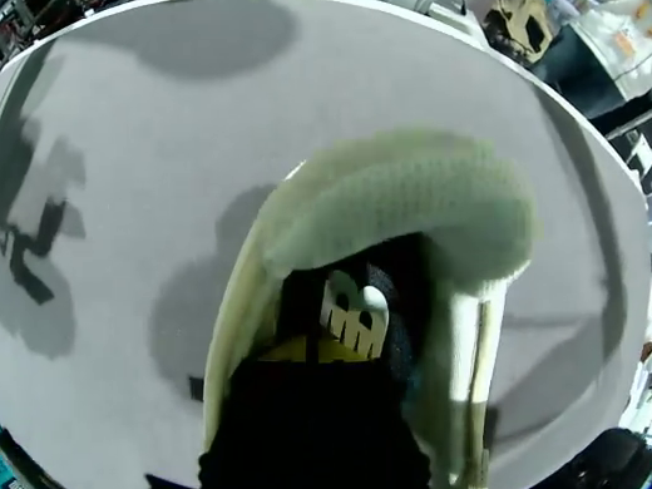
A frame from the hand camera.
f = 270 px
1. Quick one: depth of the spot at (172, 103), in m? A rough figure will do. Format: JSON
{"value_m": 0.15}
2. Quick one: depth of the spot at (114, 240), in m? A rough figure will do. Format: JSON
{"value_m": 0.13}
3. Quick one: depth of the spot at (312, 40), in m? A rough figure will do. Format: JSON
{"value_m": 0.17}
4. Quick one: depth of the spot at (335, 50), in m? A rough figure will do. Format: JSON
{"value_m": 0.17}
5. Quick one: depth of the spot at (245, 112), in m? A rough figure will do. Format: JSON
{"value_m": 0.15}
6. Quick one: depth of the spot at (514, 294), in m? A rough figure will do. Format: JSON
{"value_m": 0.17}
